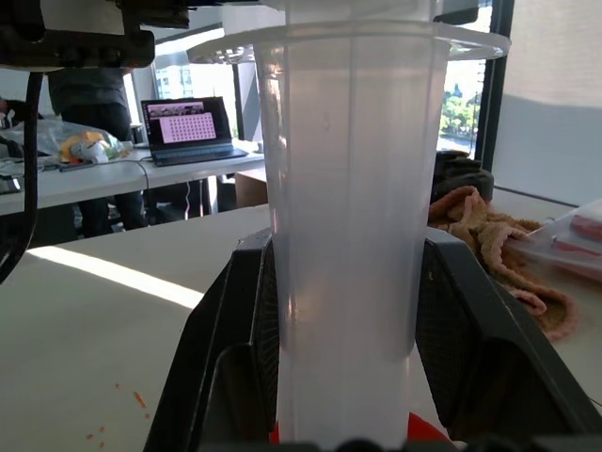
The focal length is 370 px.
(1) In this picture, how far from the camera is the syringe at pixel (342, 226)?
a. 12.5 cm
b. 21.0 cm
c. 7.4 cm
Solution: c
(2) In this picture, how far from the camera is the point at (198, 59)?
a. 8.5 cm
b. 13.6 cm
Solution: a
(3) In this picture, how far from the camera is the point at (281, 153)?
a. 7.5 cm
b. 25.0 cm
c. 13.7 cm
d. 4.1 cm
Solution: a
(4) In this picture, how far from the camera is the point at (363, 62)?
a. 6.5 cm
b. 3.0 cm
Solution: a
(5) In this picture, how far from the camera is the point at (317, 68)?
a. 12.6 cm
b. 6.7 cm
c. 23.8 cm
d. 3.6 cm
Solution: b
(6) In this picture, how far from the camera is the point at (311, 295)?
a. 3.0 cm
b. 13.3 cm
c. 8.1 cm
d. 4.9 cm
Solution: c
